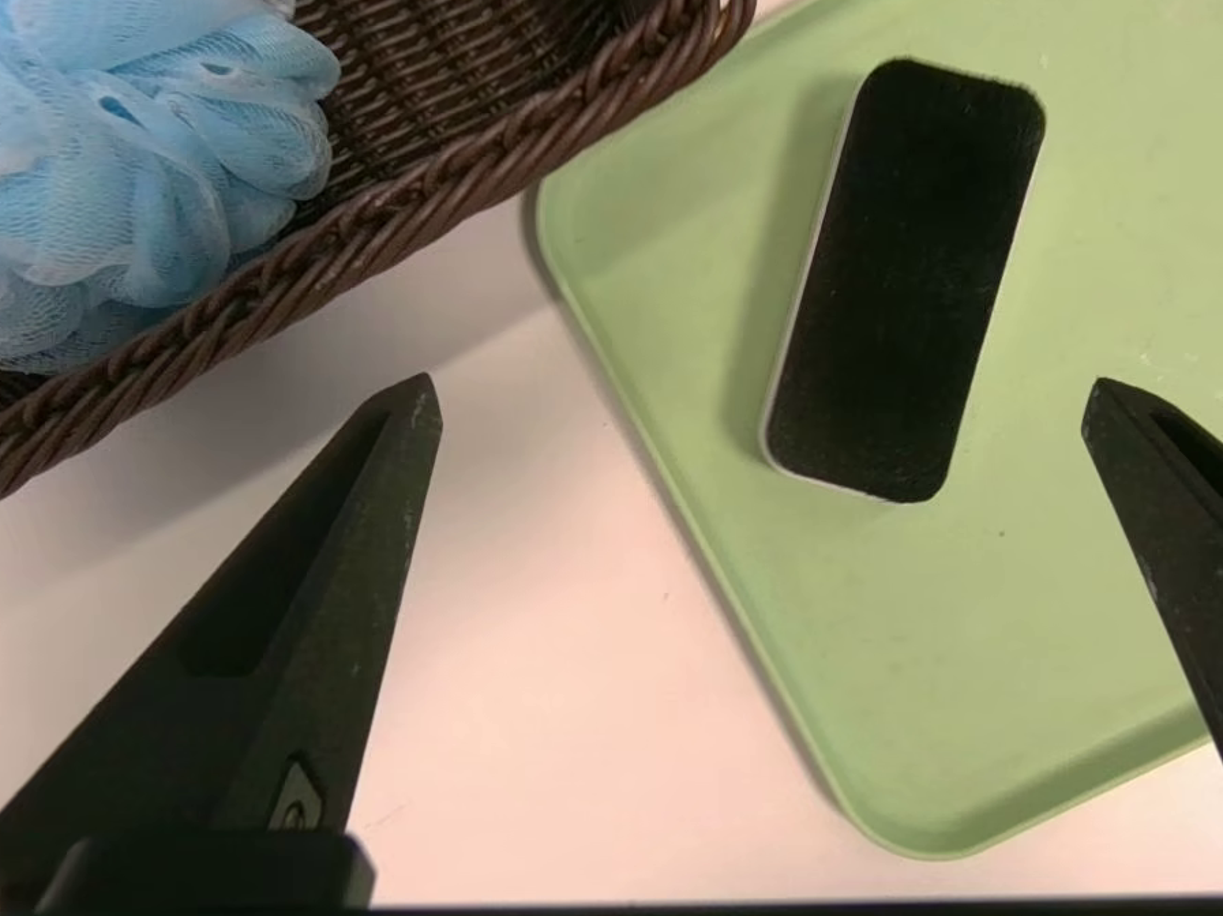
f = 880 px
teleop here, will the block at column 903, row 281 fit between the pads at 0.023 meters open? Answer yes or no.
no

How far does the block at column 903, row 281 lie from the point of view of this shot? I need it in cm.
25.8

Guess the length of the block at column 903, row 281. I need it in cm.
12.6

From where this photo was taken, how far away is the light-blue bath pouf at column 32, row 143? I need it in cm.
19.3

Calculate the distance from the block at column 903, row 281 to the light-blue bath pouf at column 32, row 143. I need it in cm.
21.9

